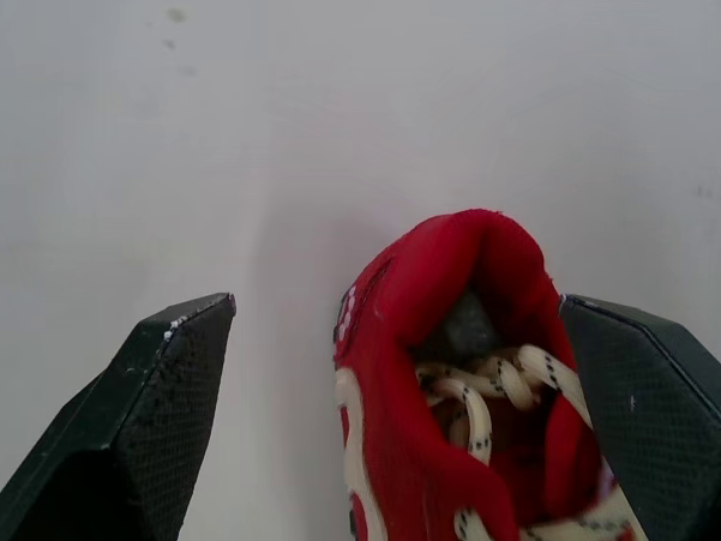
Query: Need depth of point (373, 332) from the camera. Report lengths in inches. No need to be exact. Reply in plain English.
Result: In this image, the depth of point (373, 332) is roughly 5 inches.
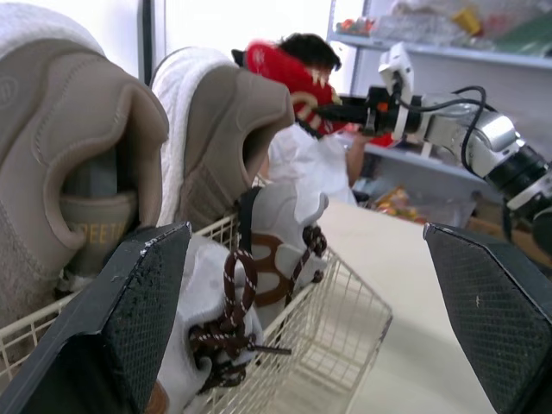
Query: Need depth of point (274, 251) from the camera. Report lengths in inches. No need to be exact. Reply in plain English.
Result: In this image, the depth of point (274, 251) is roughly 10 inches.
